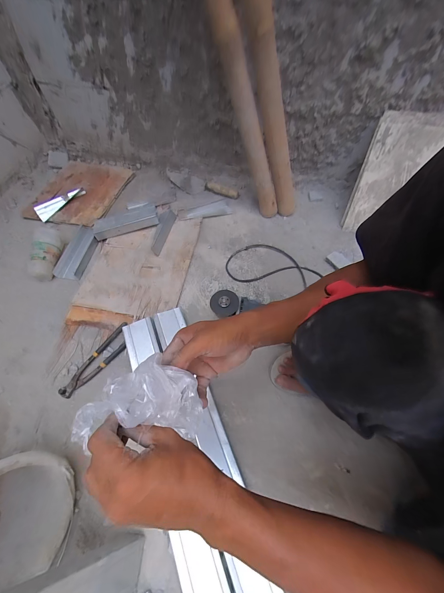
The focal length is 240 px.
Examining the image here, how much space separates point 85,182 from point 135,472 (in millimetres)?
1116

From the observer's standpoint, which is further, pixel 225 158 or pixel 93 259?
pixel 225 158

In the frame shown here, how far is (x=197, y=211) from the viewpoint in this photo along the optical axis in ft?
2.87

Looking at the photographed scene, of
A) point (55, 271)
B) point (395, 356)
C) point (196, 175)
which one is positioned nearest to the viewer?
point (395, 356)

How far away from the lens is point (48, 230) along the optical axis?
0.81 metres

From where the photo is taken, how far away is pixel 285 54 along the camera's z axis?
0.62 m

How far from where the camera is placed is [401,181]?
2.370ft

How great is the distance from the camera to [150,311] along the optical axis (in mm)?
676

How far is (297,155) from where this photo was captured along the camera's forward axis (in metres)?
0.83

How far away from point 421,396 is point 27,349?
83.4cm

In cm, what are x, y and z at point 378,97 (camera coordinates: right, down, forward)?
(42.3, -53.7, 64.9)

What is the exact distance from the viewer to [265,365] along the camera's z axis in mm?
590

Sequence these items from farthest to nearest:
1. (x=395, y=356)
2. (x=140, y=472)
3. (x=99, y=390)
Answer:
(x=99, y=390) → (x=140, y=472) → (x=395, y=356)

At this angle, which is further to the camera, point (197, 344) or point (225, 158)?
point (225, 158)

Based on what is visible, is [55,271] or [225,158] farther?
[225,158]

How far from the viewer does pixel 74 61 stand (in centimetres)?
81.3

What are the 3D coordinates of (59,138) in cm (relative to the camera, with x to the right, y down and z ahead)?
(-71.7, -69.6, 106.0)

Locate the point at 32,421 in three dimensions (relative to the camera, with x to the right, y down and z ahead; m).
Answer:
(-0.446, 0.295, 0.566)

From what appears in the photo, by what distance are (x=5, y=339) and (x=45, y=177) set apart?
2.492ft

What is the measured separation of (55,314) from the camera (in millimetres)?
702

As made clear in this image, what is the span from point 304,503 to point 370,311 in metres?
0.49

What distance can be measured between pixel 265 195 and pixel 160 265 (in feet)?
1.38

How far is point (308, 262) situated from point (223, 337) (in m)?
0.56
